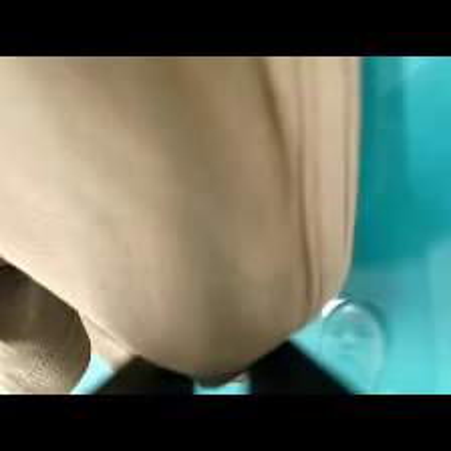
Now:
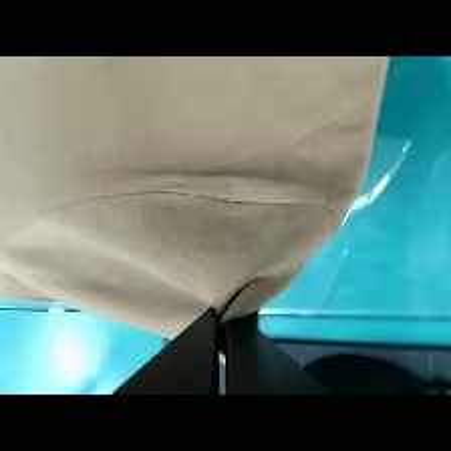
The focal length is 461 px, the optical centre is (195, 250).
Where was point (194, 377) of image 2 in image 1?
on the gripper
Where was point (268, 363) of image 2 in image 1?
on the gripper
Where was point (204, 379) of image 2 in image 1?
on the gripper
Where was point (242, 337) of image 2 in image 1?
on the gripper
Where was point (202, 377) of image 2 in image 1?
on the gripper
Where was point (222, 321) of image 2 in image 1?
on the gripper
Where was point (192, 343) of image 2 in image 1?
on the gripper
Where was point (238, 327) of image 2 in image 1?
on the gripper
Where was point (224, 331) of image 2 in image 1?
on the gripper
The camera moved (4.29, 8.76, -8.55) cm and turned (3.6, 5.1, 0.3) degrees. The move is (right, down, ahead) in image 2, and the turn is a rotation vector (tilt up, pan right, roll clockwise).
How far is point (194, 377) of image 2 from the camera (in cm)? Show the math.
Match in image 1: it moves with the camera, so can't triangulate
Depth ≈ 11.2 cm
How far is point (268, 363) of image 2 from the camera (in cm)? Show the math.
Match in image 1: it moves with the camera, so can't triangulate
Depth ≈ 11.9 cm
